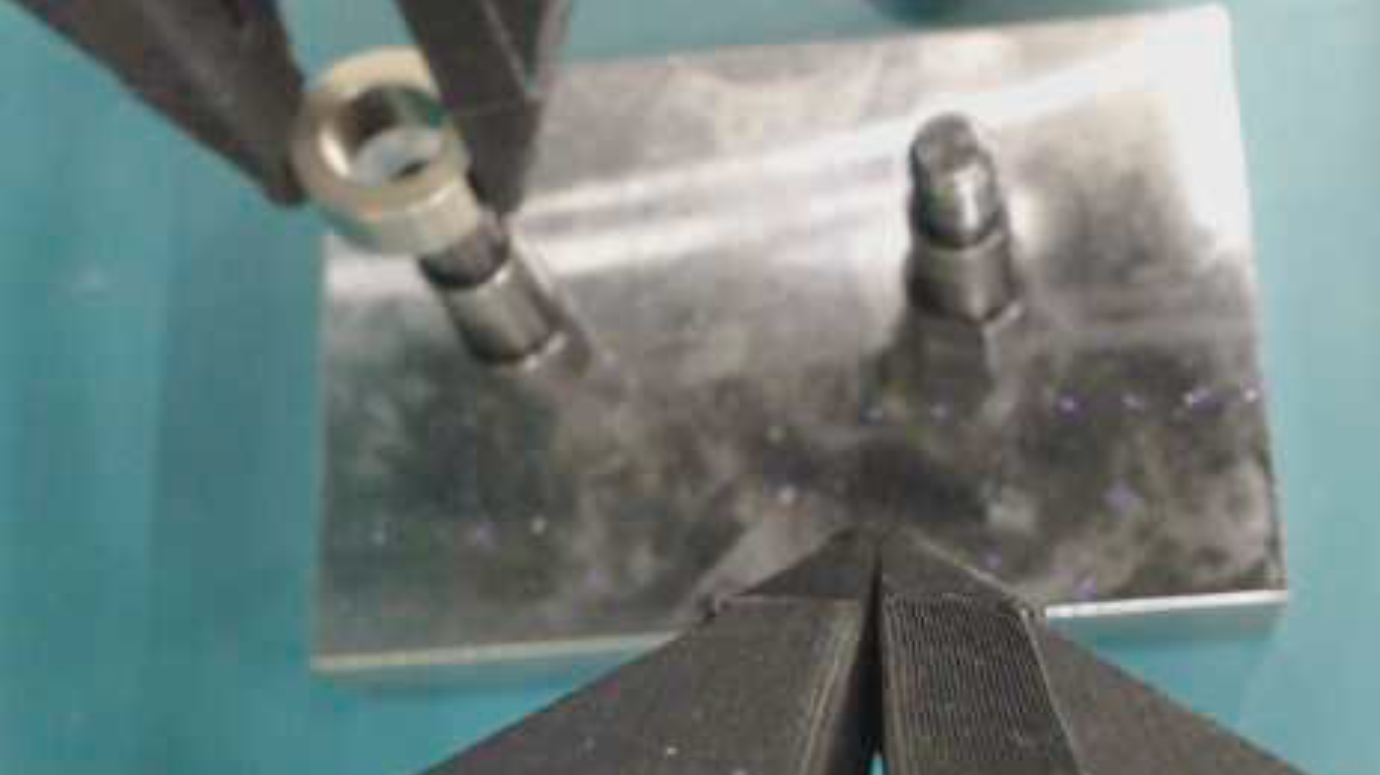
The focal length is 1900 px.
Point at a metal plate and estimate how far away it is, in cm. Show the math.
Location: (1134, 344)
Endpoints: (321, 373), (1255, 307)
Size in the image = √((1255 - 321)² + (373 - 307)²) = 936 px
Real size ≈ 14.8 cm
Depth = focal length × real size / size in the image = 1900 × 14.8 / 936 = 30.0 cm
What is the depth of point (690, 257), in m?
0.304
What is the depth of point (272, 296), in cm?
33.2
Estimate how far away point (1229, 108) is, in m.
0.304
